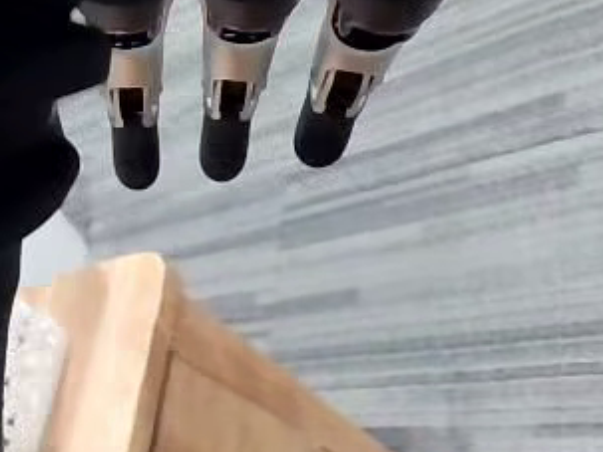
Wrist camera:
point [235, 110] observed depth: 176 millimeters
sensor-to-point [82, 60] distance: 61 millimeters
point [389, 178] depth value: 881 millimeters
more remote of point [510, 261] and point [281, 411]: point [510, 261]
